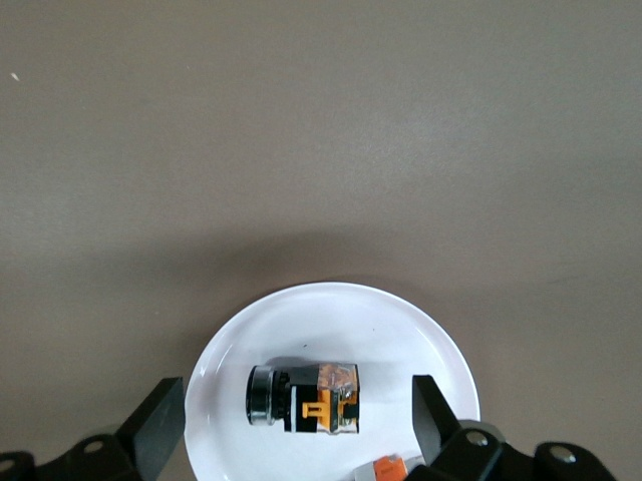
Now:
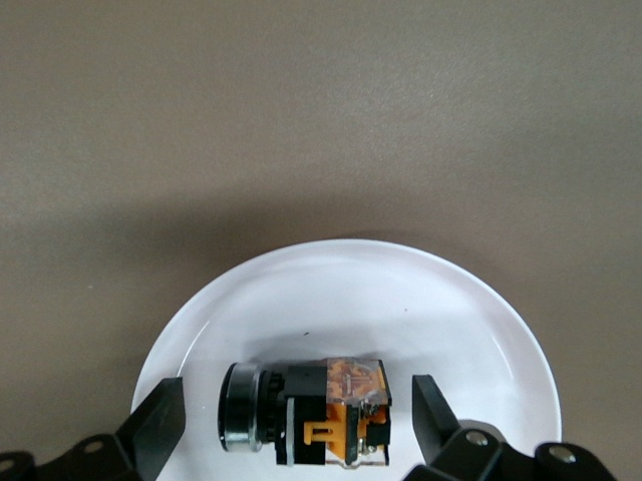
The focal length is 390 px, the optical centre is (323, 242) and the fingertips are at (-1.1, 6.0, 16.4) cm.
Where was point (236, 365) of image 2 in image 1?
[256, 367]
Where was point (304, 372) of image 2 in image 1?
[303, 372]
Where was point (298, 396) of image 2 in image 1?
[299, 385]
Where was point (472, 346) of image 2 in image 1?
[420, 355]
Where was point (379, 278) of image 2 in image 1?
[357, 308]
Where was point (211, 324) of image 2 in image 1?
[239, 338]
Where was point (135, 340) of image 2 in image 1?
[186, 349]
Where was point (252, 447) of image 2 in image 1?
[268, 421]
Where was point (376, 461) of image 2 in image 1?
[351, 430]
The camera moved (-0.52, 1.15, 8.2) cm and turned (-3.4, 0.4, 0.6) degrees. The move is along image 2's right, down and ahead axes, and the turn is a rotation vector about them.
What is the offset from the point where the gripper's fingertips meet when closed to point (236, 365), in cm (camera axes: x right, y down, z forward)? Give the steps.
In image 1: (256, 367)
Lens distortion: small
With the camera's turn undone = (256, 367) rotated by (3.4, -0.4, -0.6) degrees = (256, 343)
Disparity in y = 343 − 365 = -22 px
Pixels from centre = 343 − 242 = 101 px
Depth = (focal length × move down − pixels from centre × move ahead) ÷ disparity = (390 × 1.15 − 101 × 8.2) ÷ (-22) = (448.5 − 828.2) ÷ (-22) = -379.7 ÷ (-22) = 17.3 cm
Right of the camera = (x − centre x) × depth ÷ focal length = (236 − 323) × 17.3 ÷ 390 = -3.9 cm
Down from the camera = (y − centre y) × depth ÷ focal length = (365 − 242) × 17.3 ÷ 390 = 5.5 cm
Offset = (right, down, depth) − fingertips = (-3.9, 5.5, 17.3) − (-1.1, 6.0, 16.4) = (-2.8, -0.5, 0.9) cm
If I closed now, would that point be between the fingertips? maybe
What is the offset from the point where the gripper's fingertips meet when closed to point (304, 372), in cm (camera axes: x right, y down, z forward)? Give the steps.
In image 1: (303, 372)
Lens distortion: small
With the camera's turn undone = (303, 372) rotated by (3.4, -0.4, -0.6) degrees = (302, 347)
Disparity in y = 347 − 372 = -25 px
Pixels from centre = 347 − 242 = 105 px
Depth = (focal length × move down − pixels from centre × move ahead) ÷ disparity = (390 × 1.15 − 105 × 8.2) ÷ (-25) = (448.5 − 861) ÷ (-25) = -412.5 ÷ (-25) = 16.5 cm
Right of the camera = (x − centre x) × depth ÷ focal length = (304 − 323) × 16.5 ÷ 390 = -0.8 cm
Down from the camera = (y − centre y) × depth ÷ focal length = (372 − 242) × 16.5 ÷ 390 = 5.5 cm
Offset = (right, down, depth) − fingertips = (-0.8, 5.5, 16.5) − (-1.1, 6.0, 16.4) = (0.3, -0.5, 0.1) cm
If I closed now, would that point be between the fingertips? yes
